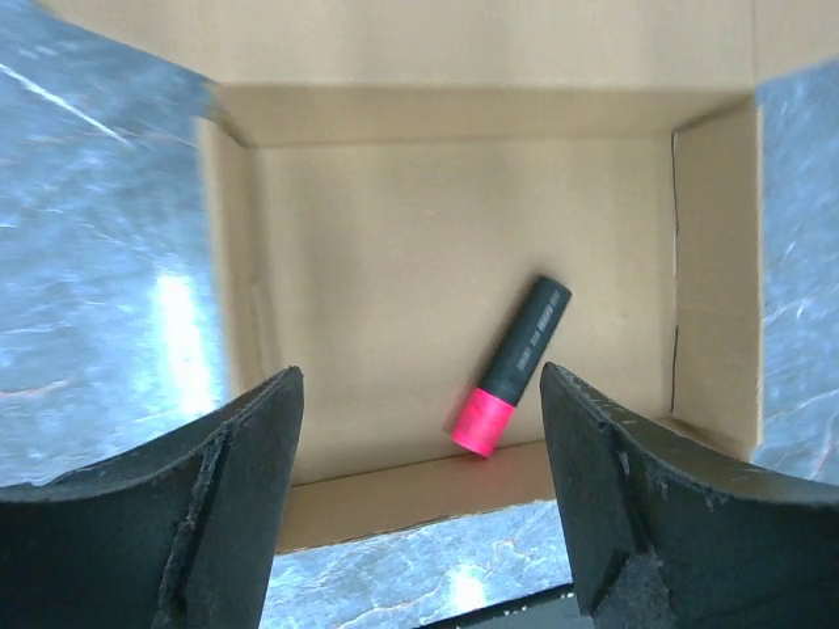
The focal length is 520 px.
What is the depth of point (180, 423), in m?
0.26
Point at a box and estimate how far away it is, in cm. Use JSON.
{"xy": [412, 156], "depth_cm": 27.1}
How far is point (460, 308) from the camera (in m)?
0.29
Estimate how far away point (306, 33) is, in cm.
19.8
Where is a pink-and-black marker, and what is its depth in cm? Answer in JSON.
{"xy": [485, 416], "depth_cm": 28.3}
